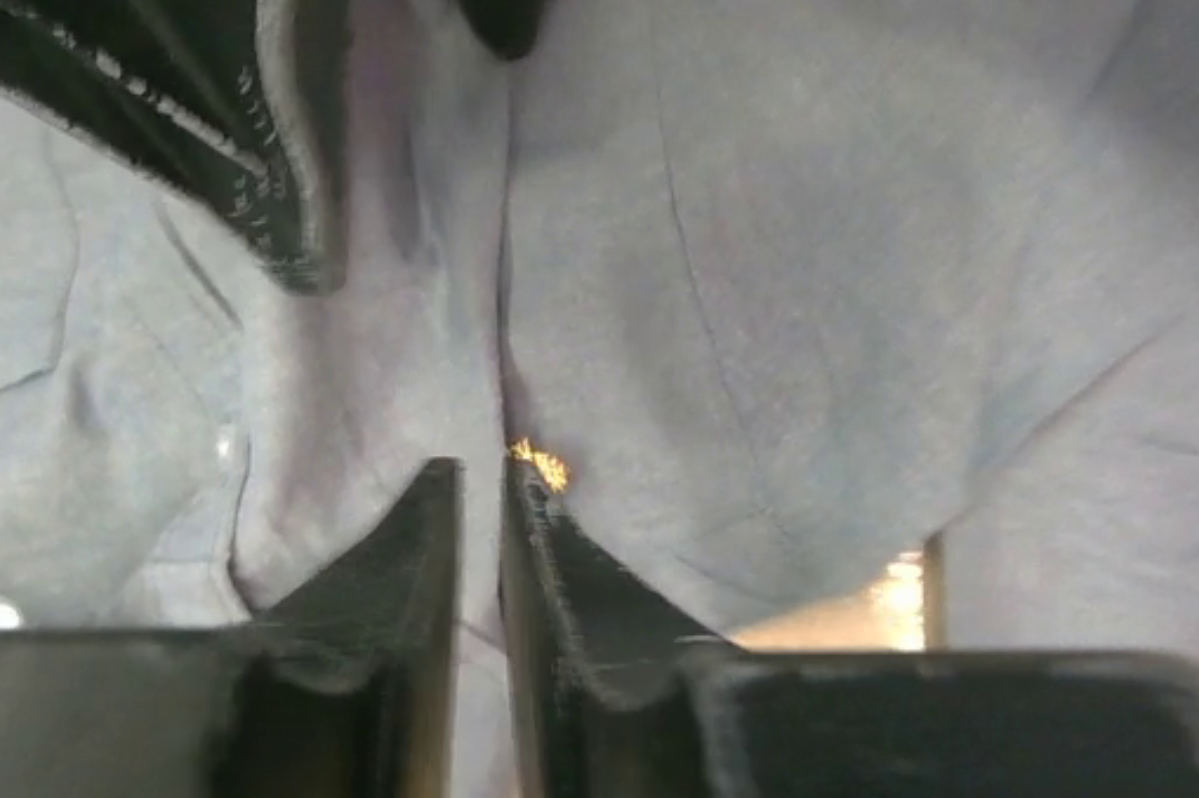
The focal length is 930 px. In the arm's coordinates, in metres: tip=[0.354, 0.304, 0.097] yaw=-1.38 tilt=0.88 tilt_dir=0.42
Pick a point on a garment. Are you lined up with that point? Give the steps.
Garment: pixel (827, 234)
Going straight down, the gripper lands at: (566, 435)
Error right in the picture: about 0.059 m
Error up in the picture: about 0.047 m
Picture right, in the arm's axes = (cos(yaw), sin(yaw)) = (cos(-1.38), sin(-1.38)) = (0.190, -0.982)
Picture up, in the arm's axes = (-sin(yaw), cos(yaw)) = (0.982, 0.190)
Move = error right * picture right + error up * picture up = 0.059 * (0.190, -0.982) + 0.047 * (0.982, 0.190) = (0.057, -0.049) m
Goal = tip + move = (0.354, 0.304) + (0.057, -0.049) = (0.411, 0.255) m
Length of the move = sqrt(0.057^2 + (-0.049)^2) = 0.075 m
Lined up (within 0.02 m)? 0.075 >= 0.02, so no
